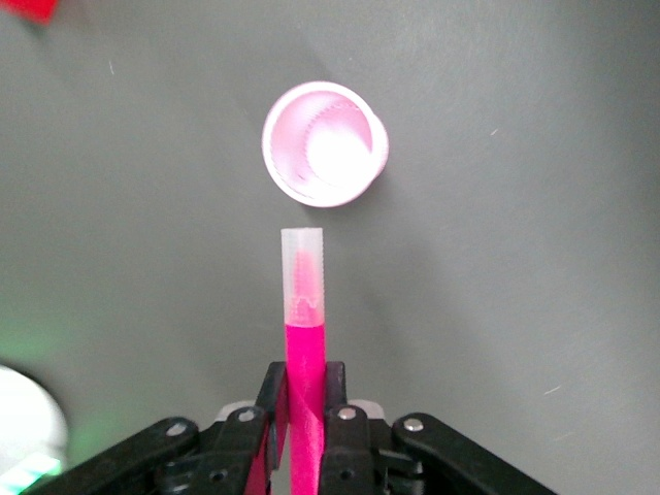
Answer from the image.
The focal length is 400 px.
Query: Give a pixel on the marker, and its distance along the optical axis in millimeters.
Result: (303, 309), 147 millimeters
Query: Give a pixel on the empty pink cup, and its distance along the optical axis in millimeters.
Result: (323, 144), 389 millimeters
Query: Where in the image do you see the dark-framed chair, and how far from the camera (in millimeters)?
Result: I'd need a view that shows the dark-framed chair, and this one doesn't.
